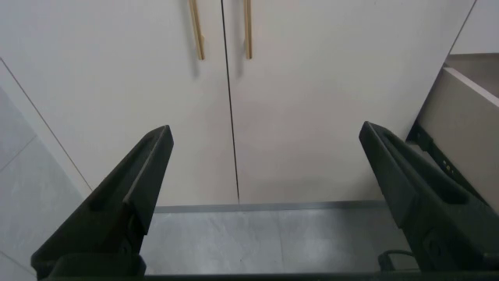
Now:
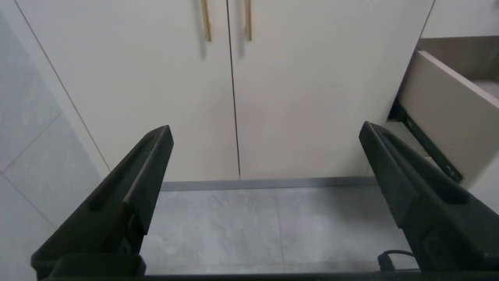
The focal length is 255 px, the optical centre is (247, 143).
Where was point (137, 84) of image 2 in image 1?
[120, 106]
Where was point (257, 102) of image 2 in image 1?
[258, 125]
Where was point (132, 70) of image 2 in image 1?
[113, 91]
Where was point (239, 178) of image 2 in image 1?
[238, 202]
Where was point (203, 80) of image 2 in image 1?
[195, 101]
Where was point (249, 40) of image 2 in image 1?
[249, 58]
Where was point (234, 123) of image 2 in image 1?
[232, 147]
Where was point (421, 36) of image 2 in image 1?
[451, 51]
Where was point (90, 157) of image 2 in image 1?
[72, 182]
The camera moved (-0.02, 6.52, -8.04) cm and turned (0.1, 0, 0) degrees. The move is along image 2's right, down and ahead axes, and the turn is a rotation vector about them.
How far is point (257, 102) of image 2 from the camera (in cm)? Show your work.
Same point in image 1: (258, 125)
Lens distortion: small
Corrected for the turn = (258, 125) rotated by (-0.1, 0, 0) degrees = (258, 125)
Shift in y = 125 - 102 = 23 px
Pixels from centre = 125 - 143 = -18 px
Depth = (focal length * move down - pixels from centre * move ahead) / shift = (255 * 6.52 - (-18) * (-8.04)) / 23 = (1662.6 - 144.72) / 23 = 1517.88 / 23 = 66.0 cm
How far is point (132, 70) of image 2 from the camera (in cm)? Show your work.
Same point in image 1: (113, 91)
Lens distortion: small
Corrected for the turn = (113, 91) rotated by (-0.1, 0, 0) degrees = (113, 91)
Shift in y = 91 - 70 = 21 px
Pixels from centre = 91 - 143 = -52 px
Depth = (focal length * move down - pixels from centre * move ahead) / shift = (255 * 6.52 - (-52) * (-8.04)) / 21 = (1662.6 - 418.08) / 21 = 1244.52 / 21 = 59.3 cm
